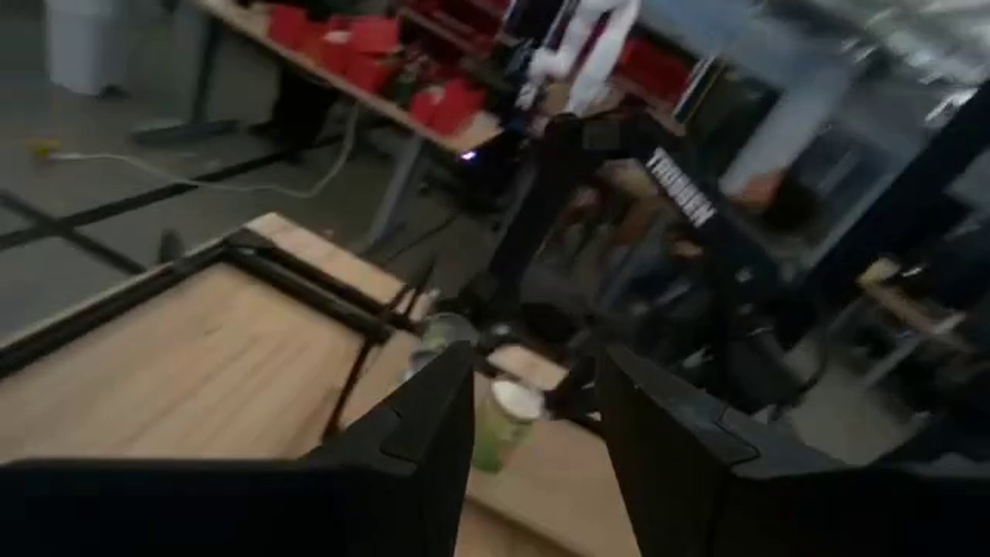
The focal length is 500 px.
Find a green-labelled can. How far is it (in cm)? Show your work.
Position in the image: (511, 409)
Endpoints: (477, 466), (524, 385)
Span in the image = sqrt((524 - 477)**2 + (466 - 385)**2) = 94 px
Actual span ~ 11.2 cm
Depth = focal length * actual span / span in the image = 500 * 11.2 / 94 = 59.6 cm
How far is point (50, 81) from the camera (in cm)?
257.3
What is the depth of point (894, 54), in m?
3.978
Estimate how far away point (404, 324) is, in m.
0.798
